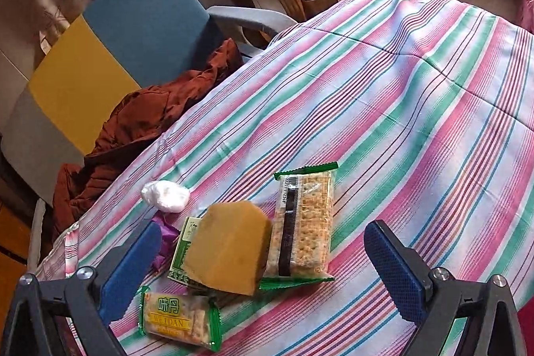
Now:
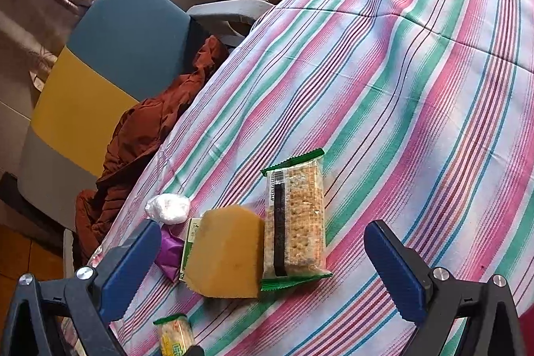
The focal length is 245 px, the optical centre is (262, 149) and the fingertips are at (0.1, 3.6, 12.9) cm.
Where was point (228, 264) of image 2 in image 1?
[234, 258]
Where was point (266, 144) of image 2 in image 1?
[279, 151]
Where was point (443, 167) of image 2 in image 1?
[444, 195]
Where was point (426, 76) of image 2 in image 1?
[438, 115]
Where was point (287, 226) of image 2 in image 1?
[296, 229]
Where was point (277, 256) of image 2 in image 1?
[282, 256]
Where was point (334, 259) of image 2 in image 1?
[336, 265]
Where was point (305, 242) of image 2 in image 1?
[312, 246]
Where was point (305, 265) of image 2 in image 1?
[311, 266]
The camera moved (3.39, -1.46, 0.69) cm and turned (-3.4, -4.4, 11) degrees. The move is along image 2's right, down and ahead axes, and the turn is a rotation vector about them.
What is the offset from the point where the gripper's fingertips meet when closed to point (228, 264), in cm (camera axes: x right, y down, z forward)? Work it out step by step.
Same point in image 1: (234, 258)
Lens distortion: small
Corrected for the turn = (234, 258) rotated by (3.4, 4.4, -11) degrees = (273, 242)
Disparity in x = 273 - 228 = 45 px
Pixels from centre = 273 - 262 = 11 px
Depth = (focal length * move right - pixels from centre * move ahead) / disparity = (245 * 3.39 - 11 * 0.69) / 45 = (830.55 - 7.59) / 45 = 822.96 / 45 = 18.3 cm
Right of the camera ≈ -2.7 cm
Down from the camera ≈ 9.4 cm
Offset = (right, down, depth) - fingertips = (-2.7, 9.4, 18.3) - (0.1, 3.6, 12.9) = (-2.8, 5.8, 5.4) cm
Between the fingers? no
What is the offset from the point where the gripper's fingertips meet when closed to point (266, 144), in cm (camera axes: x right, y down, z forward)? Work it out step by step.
Same point in image 1: (279, 151)
Lens distortion: small
Corrected for the turn = (279, 151) rotated by (3.4, 4.4, -11) degrees = (297, 131)
Disparity in x = 297 - 266 = 31 px
Pixels from centre = 297 - 262 = 35 px
Depth = (focal length * move right - pixels from centre * move ahead) / disparity = (245 * 3.39 - 35 * 0.69) / 31 = (830.55 - 24.15) / 31 = 806.4 / 31 = 26.0 cm
Right of the camera = (x - centre x) * depth / focal length = (266 - 262) * 26.0 / 245 = 0.4 cm
Down from the camera = (y - centre y) * depth / focal length = (144 - 149) * 26.0 / 245 = -0.5 cm
Offset = (right, down, depth) - fingertips = (0.4, -0.5, 26.0) - (0.1, 3.6, 12.9) = (0.3, -4.1, 13.1) cm
Between the fingers? no
